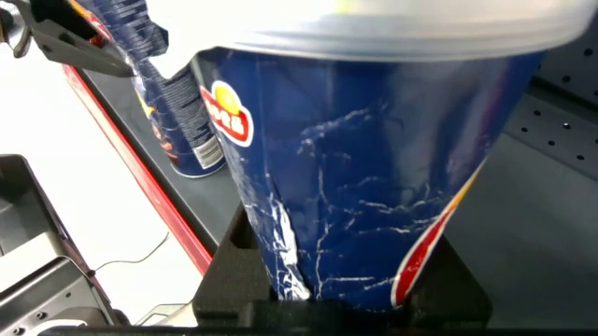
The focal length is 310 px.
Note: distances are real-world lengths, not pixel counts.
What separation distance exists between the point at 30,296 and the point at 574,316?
0.581m

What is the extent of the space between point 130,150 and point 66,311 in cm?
22.5

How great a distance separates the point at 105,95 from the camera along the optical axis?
1.434 feet

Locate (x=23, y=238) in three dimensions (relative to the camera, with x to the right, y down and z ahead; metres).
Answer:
(-0.378, 0.096, 0.420)

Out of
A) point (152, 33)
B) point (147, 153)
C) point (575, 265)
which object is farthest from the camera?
point (147, 153)

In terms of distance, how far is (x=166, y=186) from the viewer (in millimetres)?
339

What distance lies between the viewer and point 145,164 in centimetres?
36.1

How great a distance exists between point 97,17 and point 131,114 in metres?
0.254

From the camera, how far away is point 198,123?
0.885 ft

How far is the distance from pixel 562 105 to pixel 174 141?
36.3cm

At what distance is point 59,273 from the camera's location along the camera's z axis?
403mm

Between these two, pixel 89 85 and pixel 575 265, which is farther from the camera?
pixel 89 85

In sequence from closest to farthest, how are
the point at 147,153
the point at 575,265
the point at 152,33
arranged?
the point at 152,33
the point at 575,265
the point at 147,153

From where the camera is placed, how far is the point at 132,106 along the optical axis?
0.417 m

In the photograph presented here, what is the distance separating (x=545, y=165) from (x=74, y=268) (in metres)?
0.583

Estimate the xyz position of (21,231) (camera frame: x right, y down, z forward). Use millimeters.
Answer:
(-386, 87, 427)

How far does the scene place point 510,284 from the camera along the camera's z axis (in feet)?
0.845

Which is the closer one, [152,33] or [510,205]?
[152,33]

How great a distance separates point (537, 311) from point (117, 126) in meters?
0.498

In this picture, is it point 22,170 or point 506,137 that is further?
point 22,170

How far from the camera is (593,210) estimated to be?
28.1 cm

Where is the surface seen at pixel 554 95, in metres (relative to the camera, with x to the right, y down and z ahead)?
(0.241, -0.069, 0.282)

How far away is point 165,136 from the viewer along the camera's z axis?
11.08 inches
